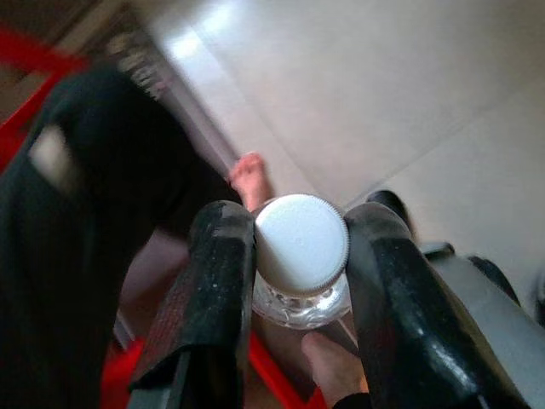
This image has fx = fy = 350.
Estimate depth: the pale tiled floor located at (358, 94). Give it in millimetres. (Use "skip" if it's out of view.)
about 647 mm

Give me the depth of the surface at (428, 193). Give it in millimetres.
about 624 mm

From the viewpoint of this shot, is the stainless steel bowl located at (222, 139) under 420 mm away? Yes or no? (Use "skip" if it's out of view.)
skip

Estimate the true distance between the surface at (441, 77) and the surface at (528, 288). Give it in millimetres.
about 398 mm

